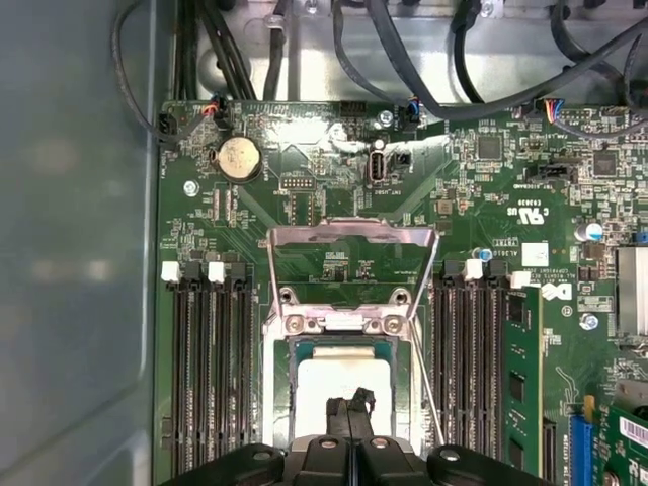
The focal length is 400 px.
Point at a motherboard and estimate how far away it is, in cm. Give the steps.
Pixel: (518, 296)
Edges: (157, 290), (641, 293)
Apparent span = sqrt((641 - 157)^2 + (293 - 290)^2) = 484 px
Physical span: about 22.8 cm
Depth = focal length * physical span / apparent span = 400 * 22.8 / 484 = 18.8 cm
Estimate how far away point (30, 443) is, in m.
0.113
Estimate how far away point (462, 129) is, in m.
0.199
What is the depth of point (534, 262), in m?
0.196
